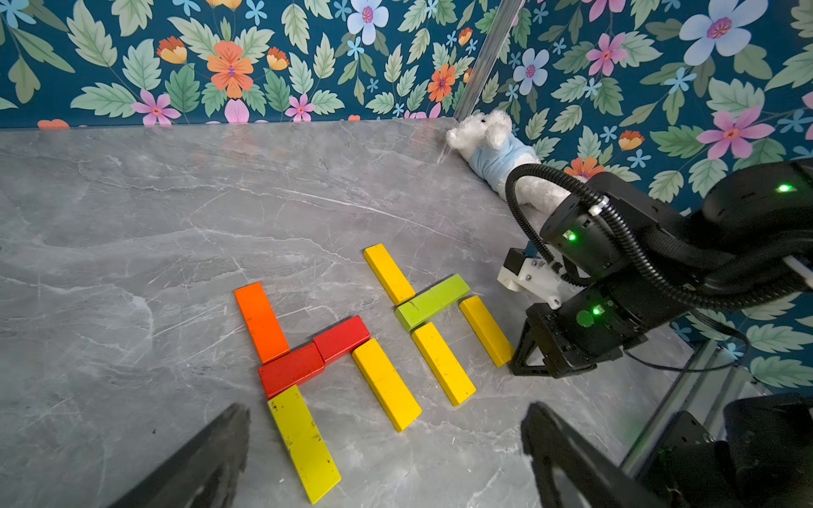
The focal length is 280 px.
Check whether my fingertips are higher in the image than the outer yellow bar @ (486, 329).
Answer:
No
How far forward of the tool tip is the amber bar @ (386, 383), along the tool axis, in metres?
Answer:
0.153m
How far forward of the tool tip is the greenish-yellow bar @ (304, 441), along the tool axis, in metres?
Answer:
0.096m
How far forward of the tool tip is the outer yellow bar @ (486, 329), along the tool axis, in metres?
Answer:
0.240m
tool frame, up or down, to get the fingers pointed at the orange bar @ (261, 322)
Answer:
Down
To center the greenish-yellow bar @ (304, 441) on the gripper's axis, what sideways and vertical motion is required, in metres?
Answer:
Left: 0.080m, down: 0.169m
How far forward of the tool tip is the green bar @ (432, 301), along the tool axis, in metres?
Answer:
0.258m
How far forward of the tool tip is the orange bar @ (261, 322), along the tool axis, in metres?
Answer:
0.182m
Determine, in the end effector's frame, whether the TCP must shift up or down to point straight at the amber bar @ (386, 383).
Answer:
Down
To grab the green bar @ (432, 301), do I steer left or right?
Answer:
Right
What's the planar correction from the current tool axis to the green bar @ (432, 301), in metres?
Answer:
Right: 0.054m, down: 0.141m
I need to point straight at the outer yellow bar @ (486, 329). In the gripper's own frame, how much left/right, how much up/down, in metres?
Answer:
Right: 0.127m, down: 0.172m
